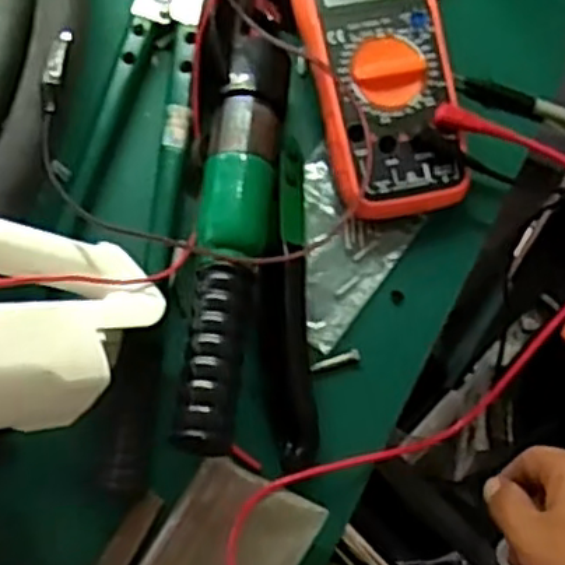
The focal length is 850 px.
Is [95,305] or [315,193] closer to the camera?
[95,305]

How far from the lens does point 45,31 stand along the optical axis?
490mm

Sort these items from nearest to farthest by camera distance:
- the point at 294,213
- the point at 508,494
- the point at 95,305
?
the point at 95,305 < the point at 508,494 < the point at 294,213

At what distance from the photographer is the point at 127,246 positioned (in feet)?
1.610

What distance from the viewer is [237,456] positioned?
0.479 m

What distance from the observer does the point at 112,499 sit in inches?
18.21

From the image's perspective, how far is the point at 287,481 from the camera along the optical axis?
47.0 cm

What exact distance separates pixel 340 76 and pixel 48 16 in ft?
0.568

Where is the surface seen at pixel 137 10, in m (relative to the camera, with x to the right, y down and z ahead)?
(-0.090, -0.169, 0.535)

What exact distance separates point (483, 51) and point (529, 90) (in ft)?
0.128

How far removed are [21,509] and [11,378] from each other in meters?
0.124

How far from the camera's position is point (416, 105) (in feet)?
1.653

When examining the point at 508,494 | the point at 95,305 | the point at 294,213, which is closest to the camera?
the point at 95,305

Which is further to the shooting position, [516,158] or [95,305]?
[516,158]

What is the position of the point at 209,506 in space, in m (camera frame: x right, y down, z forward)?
(-0.041, 0.125, 0.468)

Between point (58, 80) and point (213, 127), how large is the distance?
0.091 meters

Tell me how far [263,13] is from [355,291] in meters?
0.178

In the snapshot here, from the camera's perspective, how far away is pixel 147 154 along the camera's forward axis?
1.722 ft

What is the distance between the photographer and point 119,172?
525 mm

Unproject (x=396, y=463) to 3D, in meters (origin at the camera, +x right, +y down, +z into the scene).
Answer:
(0.081, 0.129, 0.608)

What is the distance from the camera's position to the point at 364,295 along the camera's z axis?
51.3cm

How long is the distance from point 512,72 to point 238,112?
18.1 cm

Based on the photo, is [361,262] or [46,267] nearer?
[46,267]
